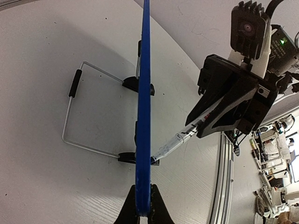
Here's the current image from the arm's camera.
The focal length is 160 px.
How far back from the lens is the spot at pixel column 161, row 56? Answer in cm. 50.9 centimetres
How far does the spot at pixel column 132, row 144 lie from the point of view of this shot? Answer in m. 0.287 metres
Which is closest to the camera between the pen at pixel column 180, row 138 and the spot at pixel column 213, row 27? The pen at pixel column 180, row 138
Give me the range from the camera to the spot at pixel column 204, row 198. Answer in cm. 34.9 centimetres
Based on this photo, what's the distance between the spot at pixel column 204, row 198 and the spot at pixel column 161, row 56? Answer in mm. 450 millimetres
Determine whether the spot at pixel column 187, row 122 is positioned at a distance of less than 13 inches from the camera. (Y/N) Y
